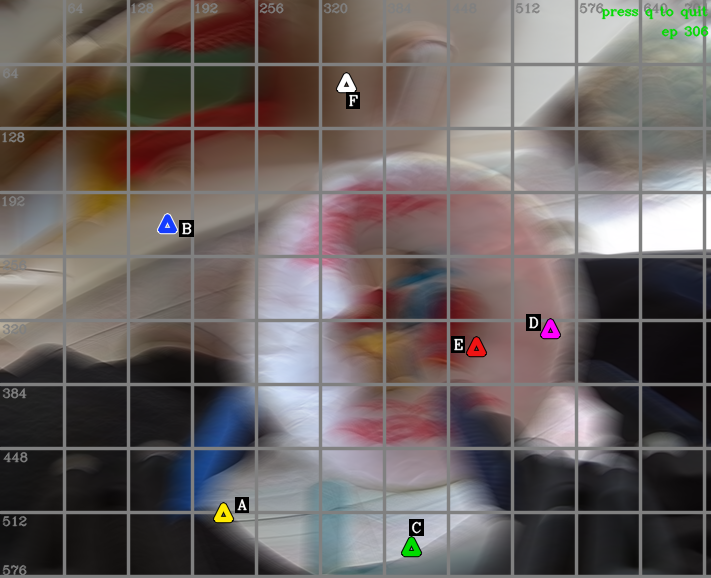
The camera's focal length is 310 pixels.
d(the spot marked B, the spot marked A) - 496 mm
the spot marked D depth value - 220 mm
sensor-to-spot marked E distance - 335 mm
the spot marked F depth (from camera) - 201 mm
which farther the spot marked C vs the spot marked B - The spot marked C
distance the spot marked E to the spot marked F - 297 mm
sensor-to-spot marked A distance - 422 mm
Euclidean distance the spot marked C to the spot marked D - 496 mm
